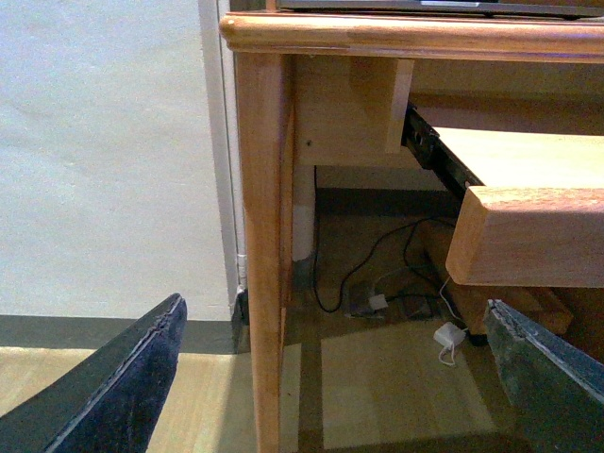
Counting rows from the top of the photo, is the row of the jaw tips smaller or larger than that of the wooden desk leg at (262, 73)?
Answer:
larger
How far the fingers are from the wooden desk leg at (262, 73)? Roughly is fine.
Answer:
0.26 metres
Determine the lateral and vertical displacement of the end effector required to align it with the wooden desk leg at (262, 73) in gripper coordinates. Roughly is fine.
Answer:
0.04 metres left / 0.03 metres up
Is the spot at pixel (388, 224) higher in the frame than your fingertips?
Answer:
yes
